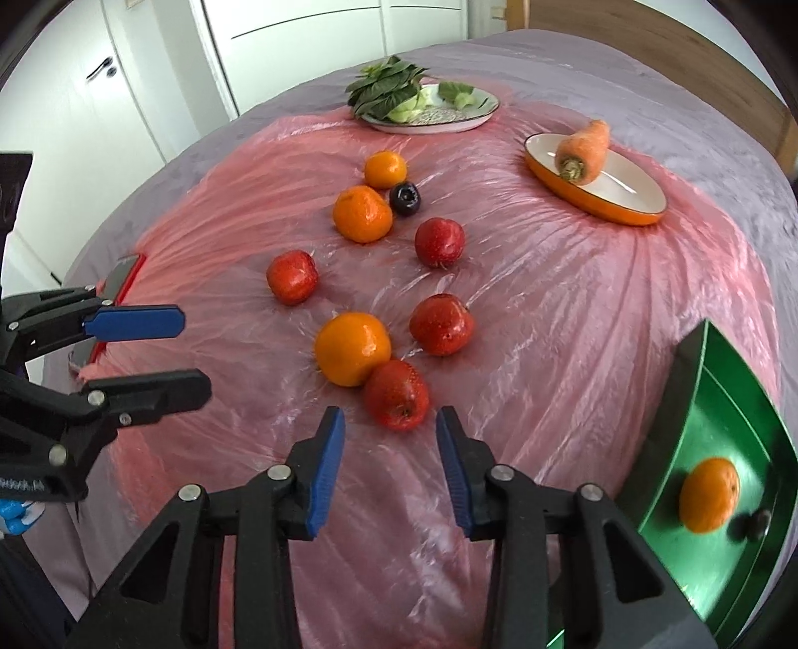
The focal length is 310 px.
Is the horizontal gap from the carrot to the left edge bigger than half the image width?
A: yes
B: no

A

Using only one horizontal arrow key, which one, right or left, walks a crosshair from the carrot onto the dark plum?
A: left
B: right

A

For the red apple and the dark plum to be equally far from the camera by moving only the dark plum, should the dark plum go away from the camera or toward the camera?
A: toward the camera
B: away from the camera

A

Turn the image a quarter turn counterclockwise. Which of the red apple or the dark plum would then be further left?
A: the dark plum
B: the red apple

A

